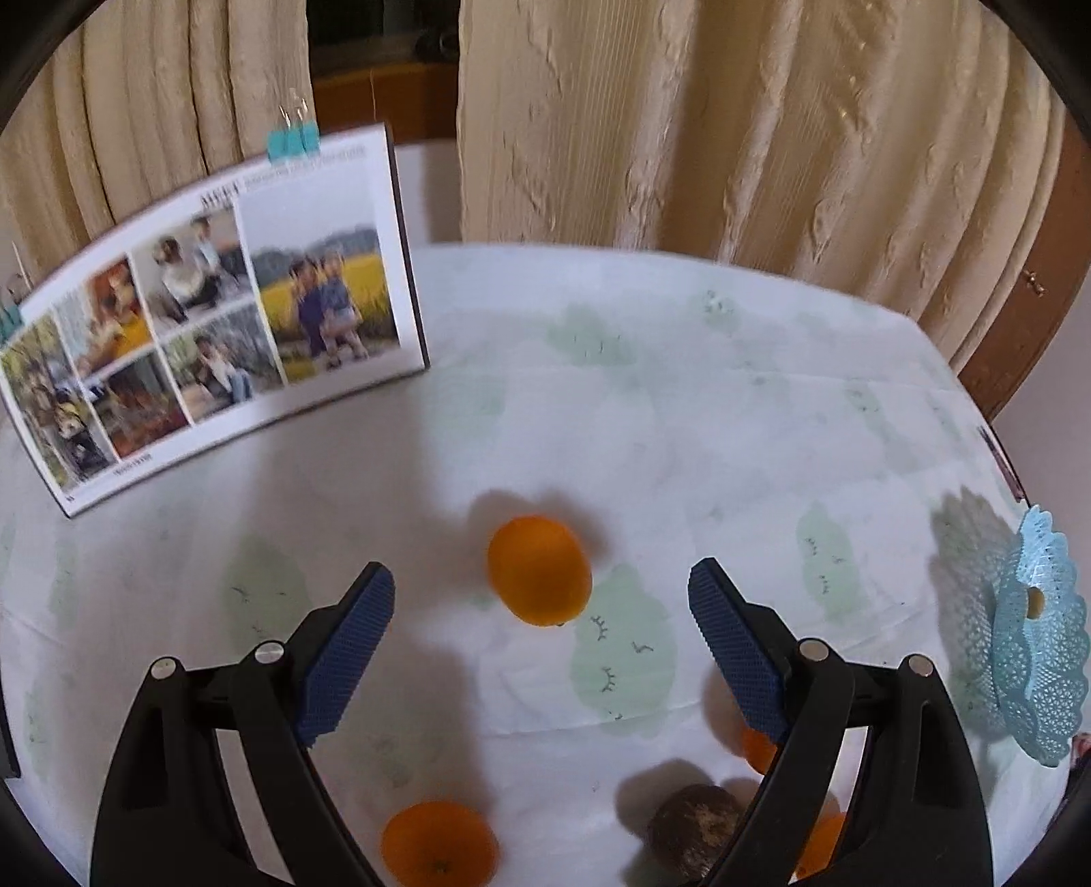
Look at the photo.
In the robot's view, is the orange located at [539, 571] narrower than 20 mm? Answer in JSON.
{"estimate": false}
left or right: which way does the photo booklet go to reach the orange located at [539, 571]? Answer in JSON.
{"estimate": "right"}
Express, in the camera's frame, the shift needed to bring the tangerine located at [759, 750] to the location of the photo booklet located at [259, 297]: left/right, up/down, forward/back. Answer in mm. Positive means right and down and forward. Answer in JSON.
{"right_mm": -223, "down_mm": -189, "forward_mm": 55}
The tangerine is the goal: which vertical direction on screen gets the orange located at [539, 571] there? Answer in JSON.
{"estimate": "down"}
